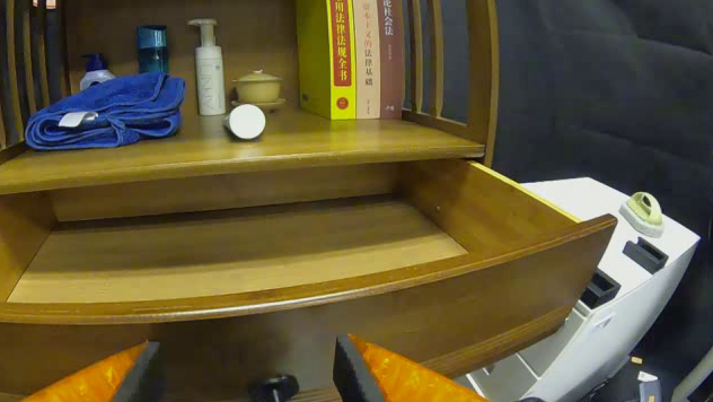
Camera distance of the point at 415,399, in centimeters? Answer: Roughly 10.0cm from the viewpoint.
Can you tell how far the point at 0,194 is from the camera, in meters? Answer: Close to 0.239m.
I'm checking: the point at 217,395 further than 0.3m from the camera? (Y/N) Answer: N.
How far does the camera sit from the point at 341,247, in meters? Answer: It's about 0.410m away.
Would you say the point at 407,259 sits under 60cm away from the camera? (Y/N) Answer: Y.
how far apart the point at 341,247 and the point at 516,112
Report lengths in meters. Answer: Estimated: 1.118m.
